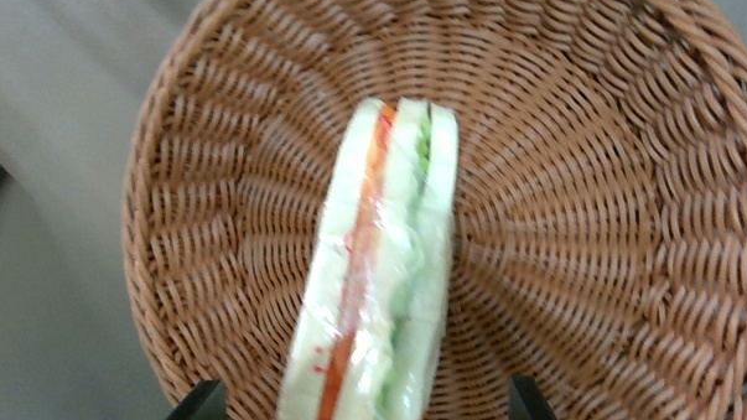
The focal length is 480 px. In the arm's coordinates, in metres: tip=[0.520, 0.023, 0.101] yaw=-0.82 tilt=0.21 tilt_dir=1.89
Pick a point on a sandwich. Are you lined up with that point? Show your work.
Sandwich: at (356, 384)
Where the gripper would land: (364, 363)
Offset right in the picture ≈ 0.001 m
Offset up in the picture ≈ -0.001 m
Picture right, in the arm's axes = (cos(yaw), sin(yaw)) = (cos(-0.82), sin(-0.82)) = (0.682, -0.731)
Picture up, in the arm's axes = (-sin(yaw), cos(yaw)) = (0.731, 0.682)
Move = offset right × picture right + offset up × picture up = 0.001 × (0.682, -0.731) + (-0.001) × (0.731, 0.682) = (0.000, -0.001) m
Target = tip + move = (0.520, 0.023) + (0.000, -0.001) = (0.520, 0.022) m
Length of the move = √(0.000² + (-0.001)²) = 0.001 m
Lined up (within 0.02 m)? 0.001 < 0.02, so yes
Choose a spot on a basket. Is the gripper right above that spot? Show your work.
Basket: at (621, 270)
Where the gripper would land: (364, 363)
Offset right in the picture ≈ 0.104 m
Offset up in the picture ≈ 0.016 m
Picture right, in the arm's axes = (cos(yaw), sin(yaw)) = (cos(-0.82), sin(-0.82)) = (0.682, -0.731)
Picture up, in the arm's axes = (-sin(yaw), cos(yaw)) = (0.731, 0.682)
Move = offset right × picture right + offset up × picture up = 0.104 × (0.682, -0.731) + 0.016 × (0.731, 0.682) = (0.083, -0.065) m
Target = tip + move = (0.520, 0.023) + (0.083, -0.065) = (0.603, -0.042) m
Length of the move = √(0.083² + (-0.065)²) = 0.105 m
Lined up (within 0.02 m)? 0.105 ≥ 0.02, so no
